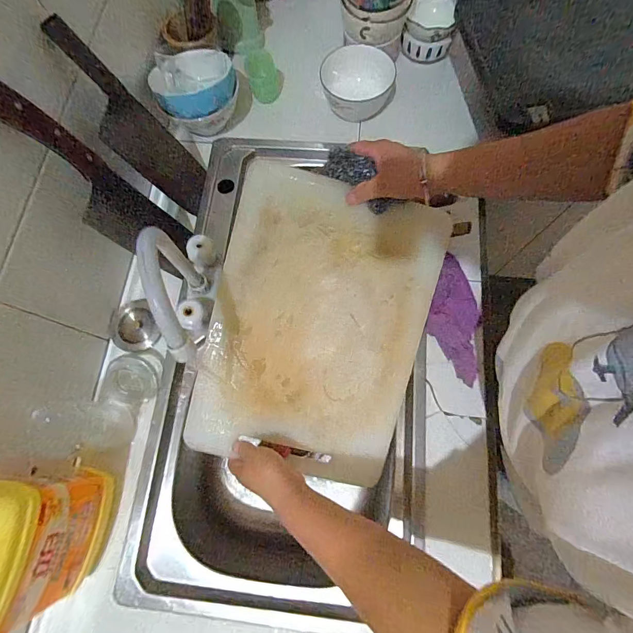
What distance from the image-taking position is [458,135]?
0.849 meters

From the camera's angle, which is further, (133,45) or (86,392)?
(133,45)

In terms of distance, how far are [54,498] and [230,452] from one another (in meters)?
0.196

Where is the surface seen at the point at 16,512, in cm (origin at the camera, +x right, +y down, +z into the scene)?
(-29.5, 19.3, 34.5)

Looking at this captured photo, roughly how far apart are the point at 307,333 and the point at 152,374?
0.816 feet

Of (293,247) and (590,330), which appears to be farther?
(293,247)

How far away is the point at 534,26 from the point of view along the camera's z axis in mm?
630

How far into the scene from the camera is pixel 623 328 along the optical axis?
22.2cm

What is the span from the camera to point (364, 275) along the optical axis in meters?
0.469

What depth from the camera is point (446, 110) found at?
2.616 feet

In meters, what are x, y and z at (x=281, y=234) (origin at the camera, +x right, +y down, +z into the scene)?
(-0.046, -0.107, 0.459)

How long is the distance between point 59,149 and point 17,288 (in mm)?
195

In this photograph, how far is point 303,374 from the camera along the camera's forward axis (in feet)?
1.564

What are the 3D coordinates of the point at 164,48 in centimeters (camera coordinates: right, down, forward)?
(-27.0, -47.4, 62.0)

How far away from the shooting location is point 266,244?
46.0cm

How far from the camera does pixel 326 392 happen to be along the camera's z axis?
1.582 ft

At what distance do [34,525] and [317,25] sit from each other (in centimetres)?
106.0

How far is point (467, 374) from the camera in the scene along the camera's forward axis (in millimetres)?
529

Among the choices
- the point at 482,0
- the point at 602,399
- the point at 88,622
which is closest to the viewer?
the point at 602,399

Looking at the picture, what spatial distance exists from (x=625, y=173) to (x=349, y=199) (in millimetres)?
276

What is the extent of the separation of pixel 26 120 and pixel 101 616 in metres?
0.613

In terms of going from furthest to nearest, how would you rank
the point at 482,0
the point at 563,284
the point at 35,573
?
the point at 482,0
the point at 35,573
the point at 563,284

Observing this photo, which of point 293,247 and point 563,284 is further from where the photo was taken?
point 293,247
